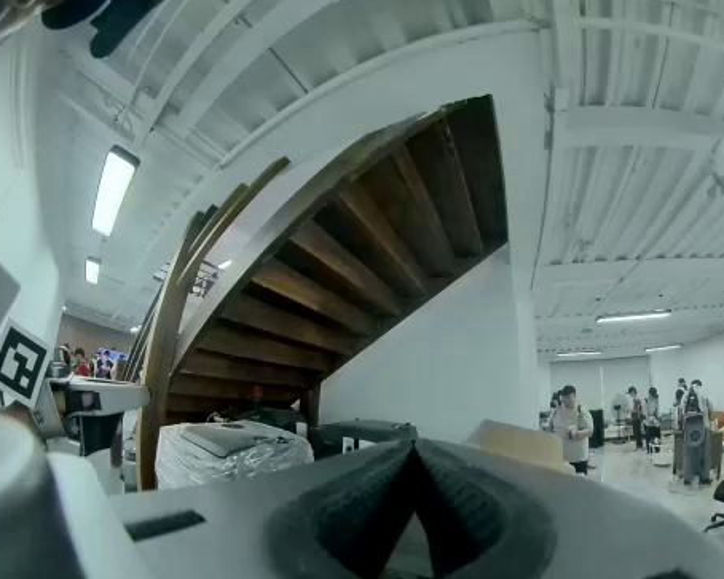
- how about the point at (531, 310), is it farther than 13 feet from the camera
= nope
- I'd like to know the distance between the point at (456, 189) and the point at (531, 310). (in feet) Roughly is fine. Digits only.
= 5
- Can you see whether the point at (456, 189) or the point at (482, 212) is farther from the camera?
= point at (482, 212)
- How much more remote from the camera is the point at (434, 292) than the point at (566, 125) (feet)? Roughly is fine. Digits only.
= 4
- Give the depth of the point at (598, 222) relative to the camera. (in feet) Roughly is fine. Digits only.
= 4
- What distance is the point at (388, 227) from the camera at (feet)? Roughly is fine. Digits only.
= 4
- Checking: how far is the point at (388, 227) from the point at (598, 222) (feet)? Roughly is fine. Digits only.
= 5
